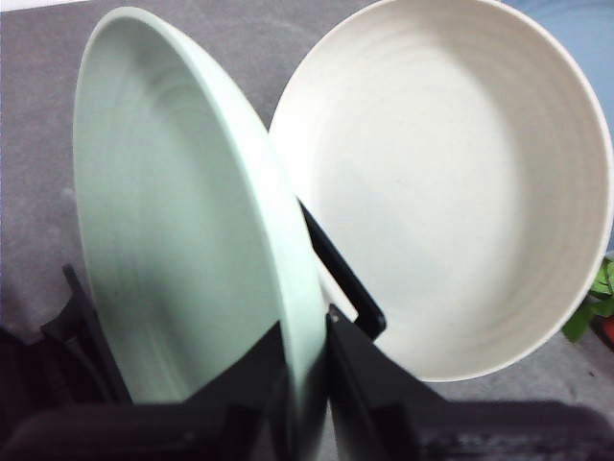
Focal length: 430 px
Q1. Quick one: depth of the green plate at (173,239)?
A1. 8.0 inches

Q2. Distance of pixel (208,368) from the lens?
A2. 7.8 inches

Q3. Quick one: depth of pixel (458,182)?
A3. 8.9 inches

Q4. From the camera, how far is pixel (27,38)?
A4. 16.1 inches

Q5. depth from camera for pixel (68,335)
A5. 10.3 inches

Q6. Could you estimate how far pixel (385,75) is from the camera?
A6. 9.7 inches

